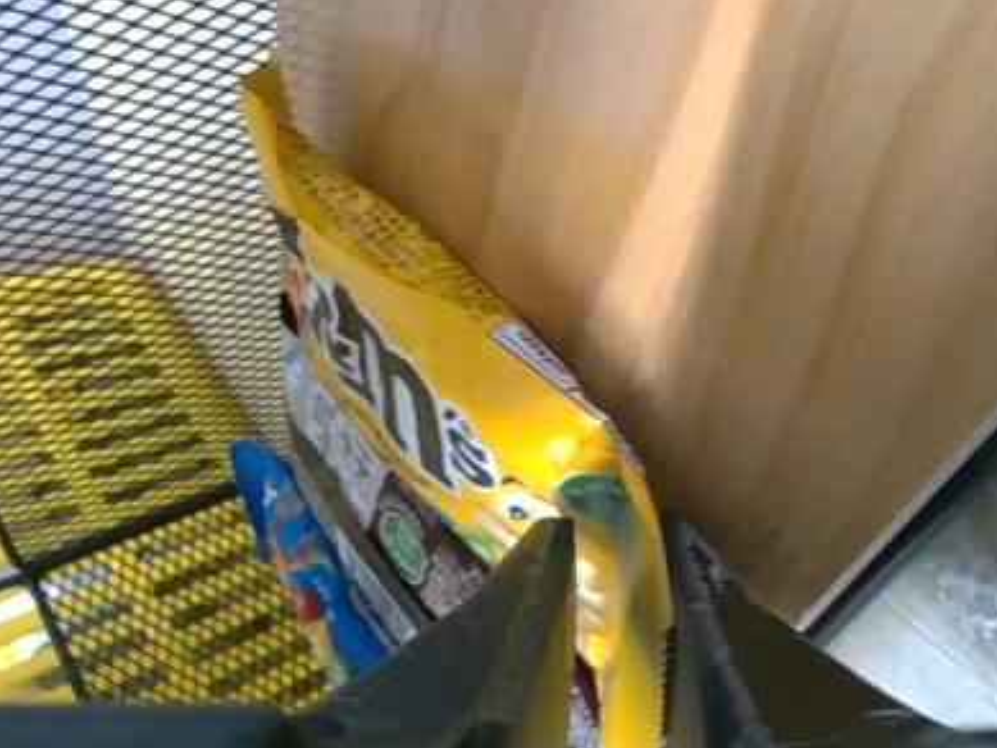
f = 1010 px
To get the blue packet at (293,541) over to the yellow packet at (477,413), would it have to go right or left in the image? -> right
Toward the yellow packet at (477,413), does the blue packet at (293,541) need to move up or down in the image? -> up
Look at the yellow packet at (477,413). Is the blue packet at (293,541) farther from the camera than that, or closer? -> farther
